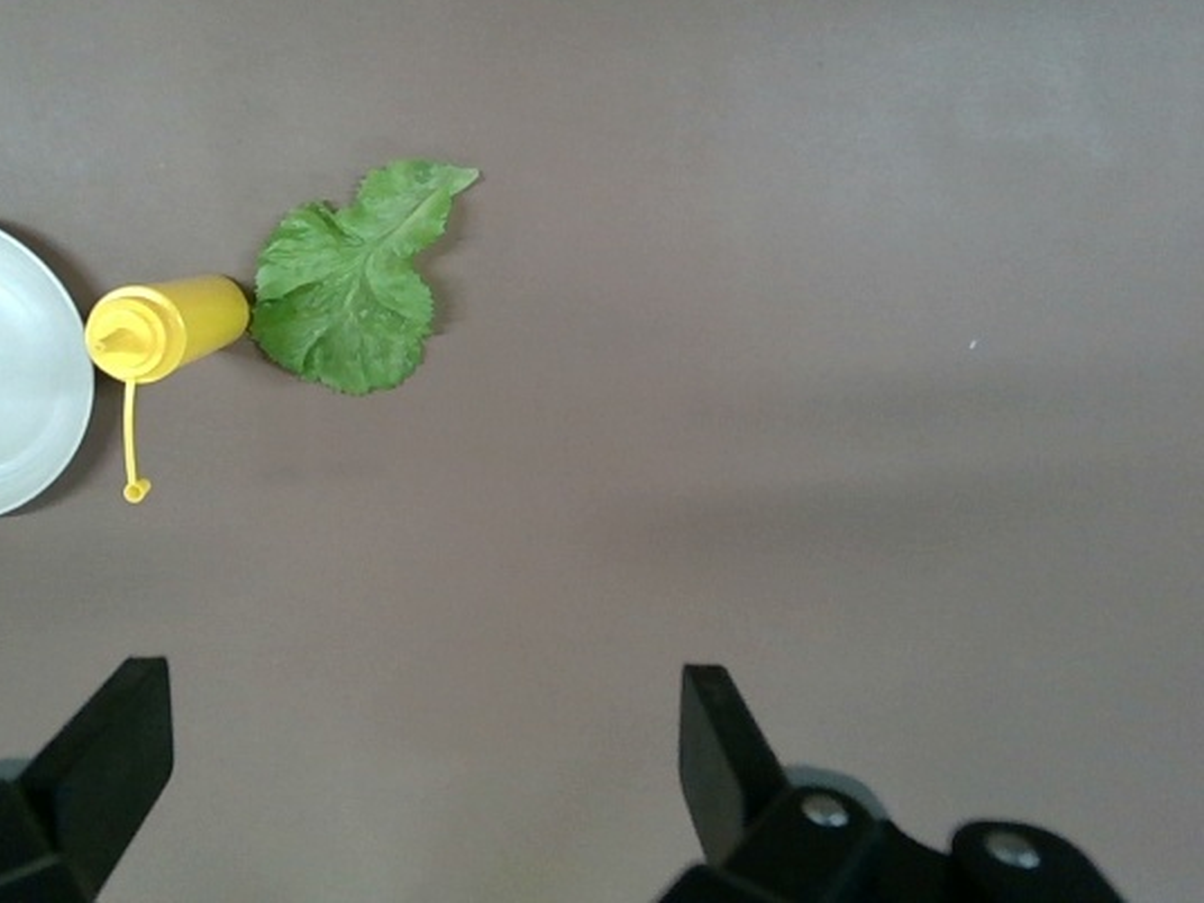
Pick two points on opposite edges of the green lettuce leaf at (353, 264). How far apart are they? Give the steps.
Physical size ~ 13.9 cm
Edge pixels: (318, 380), (383, 167)
Size in pixels = sqrt((383 - 318)**2 + (380 - 167)**2) = 223 px
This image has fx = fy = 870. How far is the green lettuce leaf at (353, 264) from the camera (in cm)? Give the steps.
Distance from the camera = focal length * physical size / size in pixels = 870 * 13.9 / 223 = 54.2 cm
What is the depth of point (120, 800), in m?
0.13
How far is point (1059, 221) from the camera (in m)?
0.55
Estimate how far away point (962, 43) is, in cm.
53.4
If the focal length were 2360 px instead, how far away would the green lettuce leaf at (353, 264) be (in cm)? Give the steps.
Distance from the camera = focal length * physical size / size in pixels = 2360 * 13.9 / 223 = 147.1 cm
